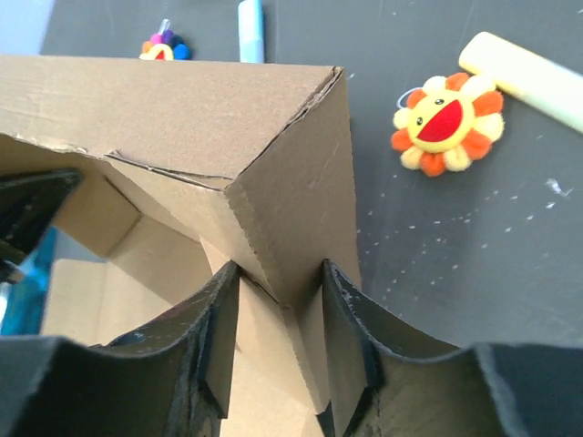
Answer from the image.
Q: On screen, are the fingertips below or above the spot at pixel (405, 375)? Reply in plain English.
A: The fingertips appear above the spot at pixel (405, 375) in the photo.
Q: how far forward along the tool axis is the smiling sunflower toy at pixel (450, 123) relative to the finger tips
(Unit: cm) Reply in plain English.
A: Moving straight along its axis, the tool tip reaches the level of the smiling sunflower toy at pixel (450, 123) after 10.1 cm.
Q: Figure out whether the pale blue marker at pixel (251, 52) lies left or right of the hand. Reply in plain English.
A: Measured against the claw, the pale blue marker at pixel (251, 52) lies left.
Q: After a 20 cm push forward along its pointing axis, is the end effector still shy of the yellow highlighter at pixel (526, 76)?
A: no
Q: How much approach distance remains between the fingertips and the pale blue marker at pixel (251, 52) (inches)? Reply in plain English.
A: Projected onto the approach axis, the distance from the fingertips to the pale blue marker at pixel (251, 52) comes to 9.5 in.
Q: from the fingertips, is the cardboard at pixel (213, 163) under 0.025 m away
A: no
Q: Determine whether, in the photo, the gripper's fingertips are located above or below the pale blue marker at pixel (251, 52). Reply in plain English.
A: In the photo, the gripper's fingertips are below the pale blue marker at pixel (251, 52).
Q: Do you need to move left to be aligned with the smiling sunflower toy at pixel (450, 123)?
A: no
